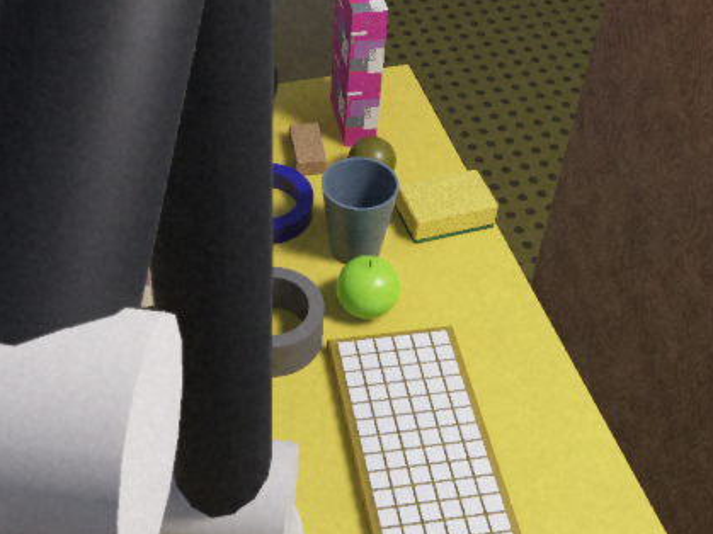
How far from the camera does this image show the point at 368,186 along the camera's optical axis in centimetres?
115.5

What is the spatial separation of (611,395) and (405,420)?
2.390 feet

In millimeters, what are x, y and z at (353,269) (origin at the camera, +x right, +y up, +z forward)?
(-4, -3, 1080)

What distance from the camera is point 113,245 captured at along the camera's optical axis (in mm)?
373

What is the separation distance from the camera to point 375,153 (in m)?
1.21

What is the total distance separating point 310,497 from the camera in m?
0.96

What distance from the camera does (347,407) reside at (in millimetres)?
1017

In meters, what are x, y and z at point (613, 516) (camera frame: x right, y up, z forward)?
(0.230, -0.223, 0.971)

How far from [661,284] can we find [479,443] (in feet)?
1.83

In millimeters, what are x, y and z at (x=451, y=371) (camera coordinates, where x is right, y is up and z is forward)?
(93, -102, 1050)

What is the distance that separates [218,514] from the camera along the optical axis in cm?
79.8

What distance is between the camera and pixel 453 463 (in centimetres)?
97.8

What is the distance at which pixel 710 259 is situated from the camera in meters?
1.32

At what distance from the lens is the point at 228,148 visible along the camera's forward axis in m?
0.56
